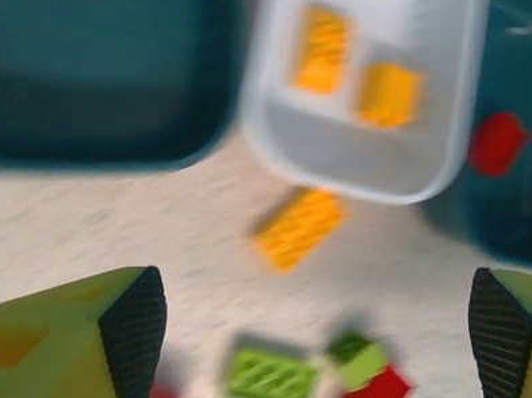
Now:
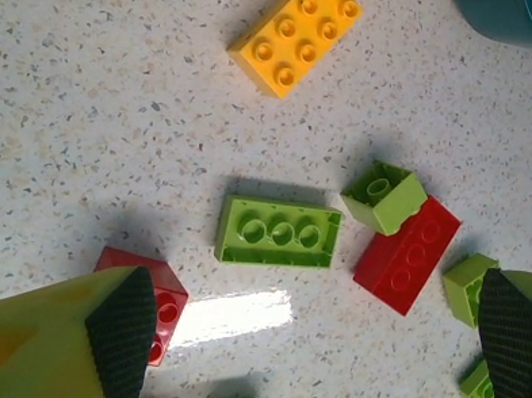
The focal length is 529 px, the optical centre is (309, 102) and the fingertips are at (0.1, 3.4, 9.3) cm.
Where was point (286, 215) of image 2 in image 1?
[276, 367]
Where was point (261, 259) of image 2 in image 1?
out of view
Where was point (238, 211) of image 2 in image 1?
[241, 360]
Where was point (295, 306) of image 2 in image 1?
out of view
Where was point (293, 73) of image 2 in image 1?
[291, 257]
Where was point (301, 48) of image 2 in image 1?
[299, 239]
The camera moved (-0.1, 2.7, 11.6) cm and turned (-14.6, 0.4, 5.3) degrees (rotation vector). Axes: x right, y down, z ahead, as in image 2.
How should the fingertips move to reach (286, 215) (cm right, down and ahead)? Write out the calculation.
Same point in image 1: (276, 367)
Lens distortion: small
Without the rotation = (276, 367) rotated by (14.6, -0.4, -5.3) degrees = (292, 217)
Disparity in x = 292 − 286 = 6 px, too small to triangulate
Depth by eye ≈ 27.3 cm
Right of the camera = (x − centre x) × depth ÷ focal length = (286 − 309) × 27.3 ÷ 529 = -1.2 cm
Down from the camera = (y − centre y) × depth ÷ focal length = (215 − 102) × 27.3 ÷ 529 = 5.8 cm
Offset = (right, down, depth) − fingertips = (-1.2, 5.8, 27.3) − (0.1, 3.4, 9.3) = (-1.3, 2.4, 18.0) cm
Is that point where the fingertips would close? no
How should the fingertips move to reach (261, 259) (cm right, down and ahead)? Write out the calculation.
Same point in image 1: out of view, so can't triangulate
Depth by eye ≈ 26.4 cm
Right of the camera = (x − centre x) × depth ÷ focal length = (261 − 309) × 26.4 ÷ 529 = -2.4 cm
Down from the camera = (y − centre y) × depth ÷ focal length = (259 − 102) × 26.4 ÷ 529 = 7.8 cm
Offset = (right, down, depth) − fingertips = (-2.4, 7.8, 26.4) − (0.1, 3.4, 9.3) = (-2.5, 4.4, 17.1) cm
Is that point where the fingertips would close? no
